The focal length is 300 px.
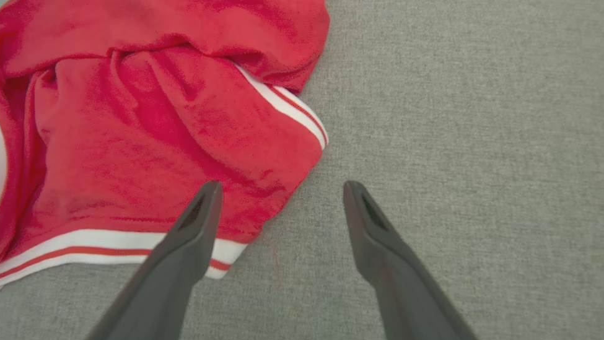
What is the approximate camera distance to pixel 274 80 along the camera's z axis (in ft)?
0.50

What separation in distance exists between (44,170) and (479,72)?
252 millimetres

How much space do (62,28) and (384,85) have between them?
18.8cm

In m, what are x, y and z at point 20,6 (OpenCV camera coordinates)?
(-0.174, -0.102, 0.165)

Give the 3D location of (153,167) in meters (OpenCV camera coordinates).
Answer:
(-0.067, -0.001, 0.130)

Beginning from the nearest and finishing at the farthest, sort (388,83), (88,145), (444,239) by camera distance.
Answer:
1. (88,145)
2. (444,239)
3. (388,83)

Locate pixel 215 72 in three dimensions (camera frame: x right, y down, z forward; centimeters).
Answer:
(-4.0, -4.5, 13.8)

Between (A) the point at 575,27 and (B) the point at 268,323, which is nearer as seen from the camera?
(B) the point at 268,323

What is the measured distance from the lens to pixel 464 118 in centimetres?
16.6

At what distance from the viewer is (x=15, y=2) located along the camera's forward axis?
16.4cm

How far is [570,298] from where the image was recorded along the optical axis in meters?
0.14

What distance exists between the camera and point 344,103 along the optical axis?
17.0 centimetres

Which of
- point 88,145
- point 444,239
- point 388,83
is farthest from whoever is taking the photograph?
point 388,83

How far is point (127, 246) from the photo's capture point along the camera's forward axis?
12.9 centimetres

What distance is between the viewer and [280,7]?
0.504 ft

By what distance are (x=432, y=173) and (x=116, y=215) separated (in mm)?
152

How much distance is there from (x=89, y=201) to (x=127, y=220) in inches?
0.77

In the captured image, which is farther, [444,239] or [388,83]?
[388,83]

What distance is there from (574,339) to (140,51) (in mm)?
238

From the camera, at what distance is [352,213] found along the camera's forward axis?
91 millimetres

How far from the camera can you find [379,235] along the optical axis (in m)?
0.08

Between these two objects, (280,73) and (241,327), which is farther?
(280,73)

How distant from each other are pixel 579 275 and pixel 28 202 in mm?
279
